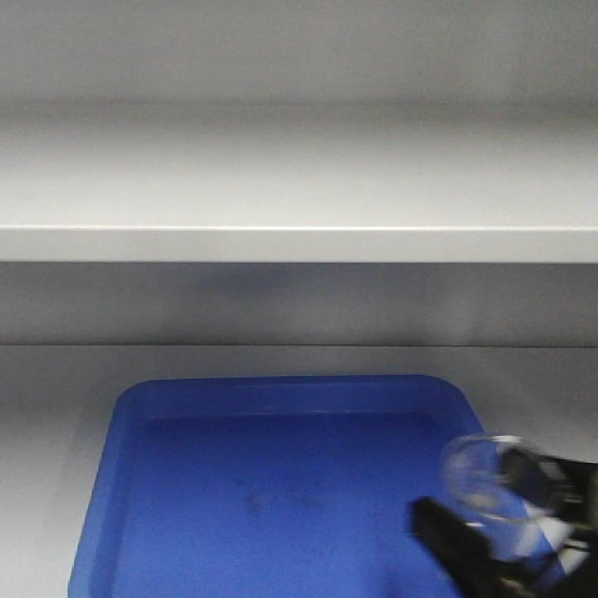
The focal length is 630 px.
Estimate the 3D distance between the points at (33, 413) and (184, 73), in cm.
37.2
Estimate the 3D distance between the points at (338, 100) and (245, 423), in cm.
33.7
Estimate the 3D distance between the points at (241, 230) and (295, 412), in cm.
34.3
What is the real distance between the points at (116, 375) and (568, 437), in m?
0.462
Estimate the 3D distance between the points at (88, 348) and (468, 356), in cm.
44.1
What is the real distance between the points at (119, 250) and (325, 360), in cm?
43.9
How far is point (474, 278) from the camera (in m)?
0.722
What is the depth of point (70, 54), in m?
0.619
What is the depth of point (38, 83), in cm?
63.2
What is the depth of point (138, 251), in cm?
31.2
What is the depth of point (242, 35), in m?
0.611
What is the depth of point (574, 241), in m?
0.311
